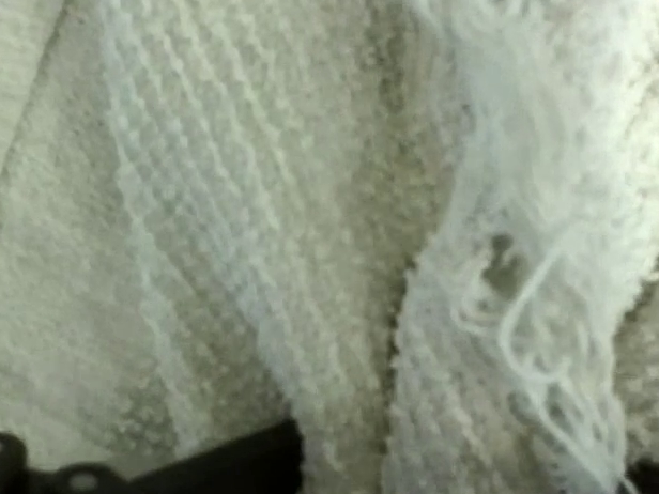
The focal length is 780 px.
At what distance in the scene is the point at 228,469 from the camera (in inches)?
4.64

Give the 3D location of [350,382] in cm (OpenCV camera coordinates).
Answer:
(0.3, 2.2, 13.0)

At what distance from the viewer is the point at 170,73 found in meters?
0.128

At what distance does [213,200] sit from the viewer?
13.0 cm

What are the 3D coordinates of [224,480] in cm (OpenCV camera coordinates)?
(-1.6, 3.6, 11.8)

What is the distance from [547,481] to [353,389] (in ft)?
0.104

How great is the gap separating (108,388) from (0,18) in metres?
0.068

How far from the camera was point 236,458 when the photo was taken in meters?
0.121

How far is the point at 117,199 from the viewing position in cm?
13.5

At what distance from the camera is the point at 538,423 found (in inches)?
4.79

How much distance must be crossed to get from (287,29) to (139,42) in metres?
0.024

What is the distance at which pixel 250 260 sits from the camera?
0.430 ft

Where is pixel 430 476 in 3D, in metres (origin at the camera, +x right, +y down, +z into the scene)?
(0.015, 0.035, 0.123)

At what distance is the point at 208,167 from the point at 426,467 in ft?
0.194

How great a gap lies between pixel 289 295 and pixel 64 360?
0.043 meters

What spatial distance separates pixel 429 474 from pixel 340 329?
0.026 metres

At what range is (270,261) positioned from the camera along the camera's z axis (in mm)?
131

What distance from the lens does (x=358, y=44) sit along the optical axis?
0.436 feet
